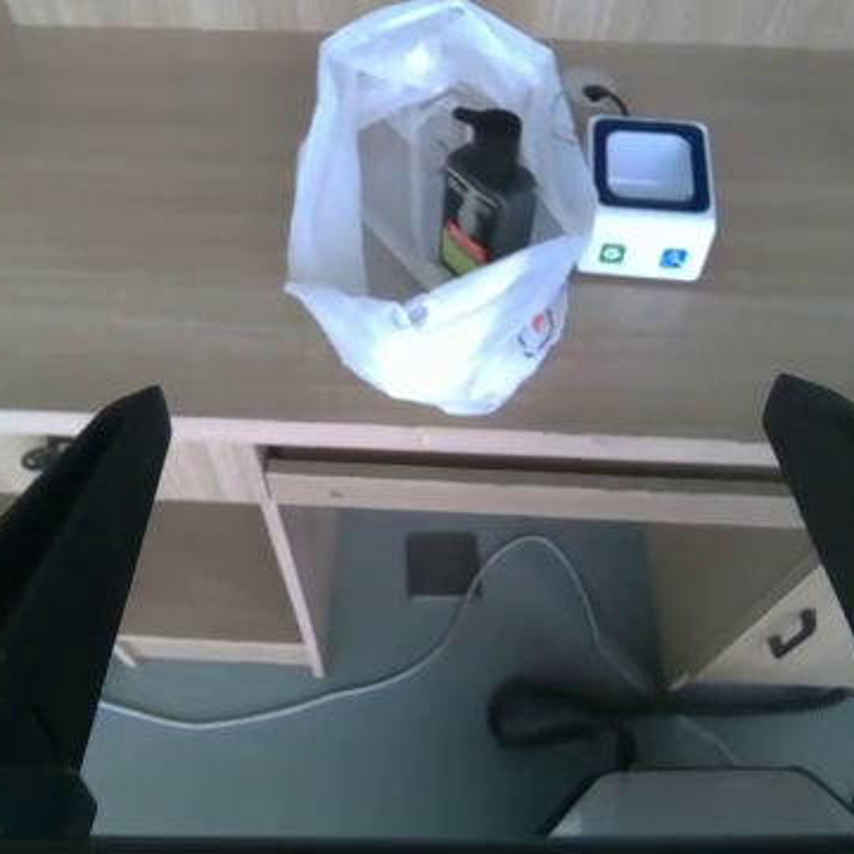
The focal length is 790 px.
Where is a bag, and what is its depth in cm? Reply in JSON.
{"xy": [442, 340], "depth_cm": 44.0}
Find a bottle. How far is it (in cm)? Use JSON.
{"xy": [489, 181], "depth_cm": 50.4}
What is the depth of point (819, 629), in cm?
84.9
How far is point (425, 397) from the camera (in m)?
0.459
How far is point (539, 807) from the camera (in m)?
1.040
